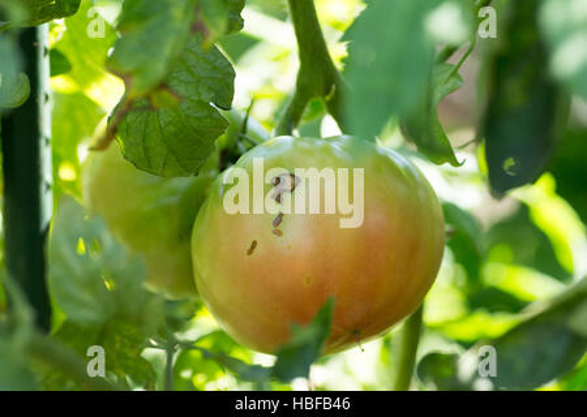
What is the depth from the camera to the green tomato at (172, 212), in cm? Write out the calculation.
Edge pixels: (231, 110), (151, 288)
Physical size across the view: about 7.1 cm
Size in the image = sqrt((231 - 151)^2 + (288 - 110)^2) = 195 px
Focal length: about 1920 px
Depth = focal length * physical size / size in the image = 1920 * 7.1 / 195 = 69.9 cm
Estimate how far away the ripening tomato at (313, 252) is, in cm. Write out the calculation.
Edge pixels: (191, 244), (444, 244)
Physical size across the view: about 8.2 cm
Size in the image = 444 - 191 = 253 px
Depth = focal length * physical size / size in the image = 1920 * 8.2 / 253 = 62.2 cm
